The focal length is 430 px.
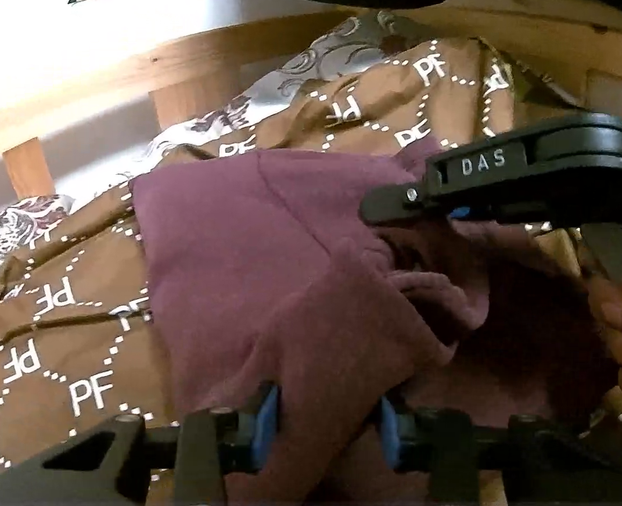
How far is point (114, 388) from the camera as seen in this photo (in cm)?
23.8

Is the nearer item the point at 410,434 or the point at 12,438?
the point at 410,434

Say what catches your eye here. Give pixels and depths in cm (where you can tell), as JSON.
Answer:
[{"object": "wooden bed rail", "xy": [94, 96], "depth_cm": 41.4}, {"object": "small maroon garment", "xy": [263, 255]}]

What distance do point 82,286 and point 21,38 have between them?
1.148 ft

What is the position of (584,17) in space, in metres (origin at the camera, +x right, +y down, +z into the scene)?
(0.287, -0.259, 0.341)

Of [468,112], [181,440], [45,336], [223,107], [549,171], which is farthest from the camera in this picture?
[223,107]

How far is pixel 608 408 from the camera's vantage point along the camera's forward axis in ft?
0.569

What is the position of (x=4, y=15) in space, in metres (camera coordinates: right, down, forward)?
(-0.365, -0.289, 0.357)

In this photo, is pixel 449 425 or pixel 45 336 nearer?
pixel 449 425

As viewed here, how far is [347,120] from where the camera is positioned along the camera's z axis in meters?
0.348

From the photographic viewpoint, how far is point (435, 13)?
0.494 metres

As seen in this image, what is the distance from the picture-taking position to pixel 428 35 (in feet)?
1.402

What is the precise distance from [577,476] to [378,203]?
141 millimetres

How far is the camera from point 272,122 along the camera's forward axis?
1.161 ft

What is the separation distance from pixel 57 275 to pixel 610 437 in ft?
1.233

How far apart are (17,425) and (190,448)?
225 millimetres

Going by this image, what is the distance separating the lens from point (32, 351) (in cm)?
25.4

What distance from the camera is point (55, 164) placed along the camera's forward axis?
0.418 m
